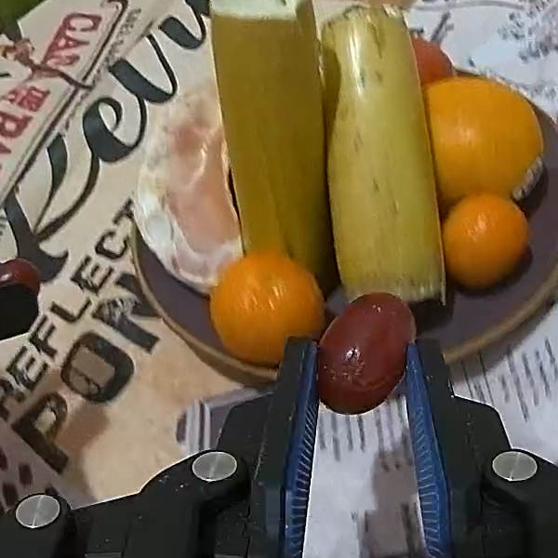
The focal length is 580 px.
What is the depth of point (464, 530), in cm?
6.5
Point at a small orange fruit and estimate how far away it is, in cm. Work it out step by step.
Pixel: (266, 300)
Opposite edges: (220, 337), (311, 274)
Size in the image = sqrt((311 - 220)**2 + (337 - 274)**2) = 111 px
Physical size ~ 3.6 cm
Distance = focal length * physical size / size in the image = 580 * 3.6 / 111 = 18.8 cm
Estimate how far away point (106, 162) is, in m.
0.311
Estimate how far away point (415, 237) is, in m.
0.182
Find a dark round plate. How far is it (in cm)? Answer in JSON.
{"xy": [467, 322], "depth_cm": 18.8}
